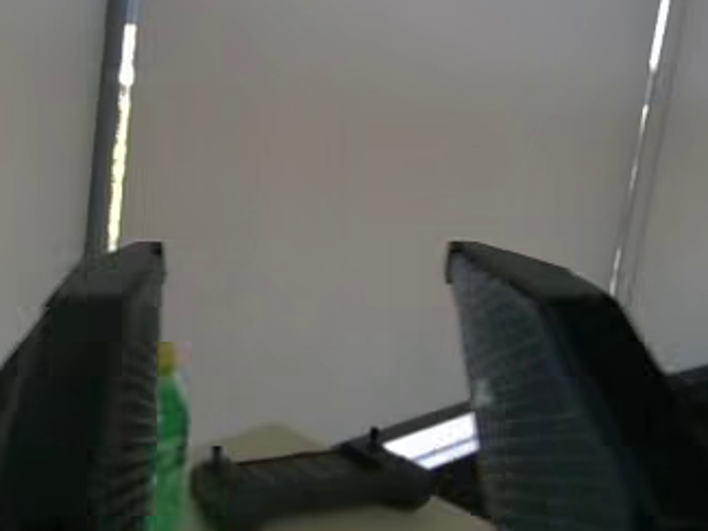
Work out how far the surface at (123, 329) is from the camera's viewpoint. [m]
=> The depth is 0.072m.
What's the distance from my viewpoint to the surface at (510, 268)? [m]
=> The depth is 0.089m.
Could you estimate how far the surface at (221, 503) is from the camera? [m]
=> Its depth is about 0.725m.
How far does the surface at (286, 431) lie from the point of view of this shot? [m]
=> Around 0.965m.
